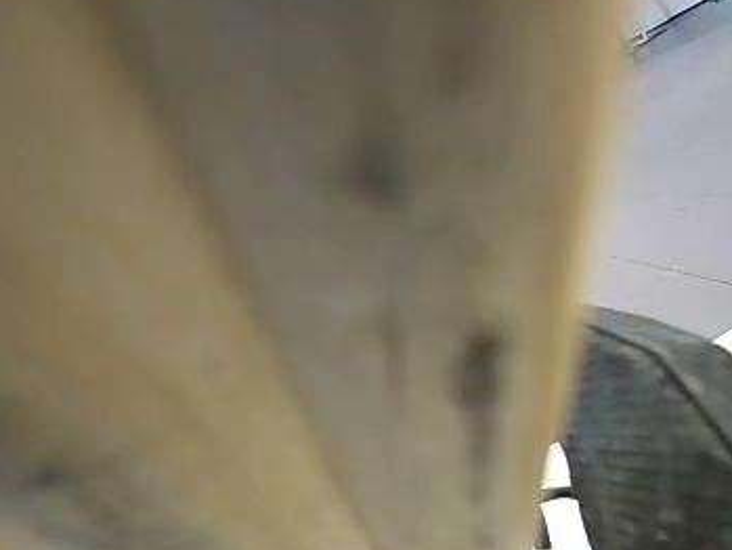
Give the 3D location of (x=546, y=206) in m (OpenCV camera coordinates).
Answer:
(0.016, -0.006, 0.058)

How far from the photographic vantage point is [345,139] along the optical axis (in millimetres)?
51

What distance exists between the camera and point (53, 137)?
43mm

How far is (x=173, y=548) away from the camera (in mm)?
57

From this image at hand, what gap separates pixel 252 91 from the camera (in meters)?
0.048

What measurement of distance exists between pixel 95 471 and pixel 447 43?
0.045 m

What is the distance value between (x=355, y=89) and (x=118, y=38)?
1.8cm

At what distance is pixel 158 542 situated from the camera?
57 mm

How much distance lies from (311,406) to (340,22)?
33 millimetres

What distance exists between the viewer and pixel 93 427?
1.95 inches

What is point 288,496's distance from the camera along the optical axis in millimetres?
60

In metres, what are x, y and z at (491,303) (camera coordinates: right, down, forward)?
(0.011, 0.003, 0.059)

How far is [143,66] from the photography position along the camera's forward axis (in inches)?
1.78

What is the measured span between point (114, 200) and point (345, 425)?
1.15 inches

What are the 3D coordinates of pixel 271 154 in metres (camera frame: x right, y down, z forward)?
(-0.007, -0.010, 0.050)

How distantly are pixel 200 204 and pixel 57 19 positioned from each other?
16mm

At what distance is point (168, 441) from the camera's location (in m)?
0.052

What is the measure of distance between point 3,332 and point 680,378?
66mm
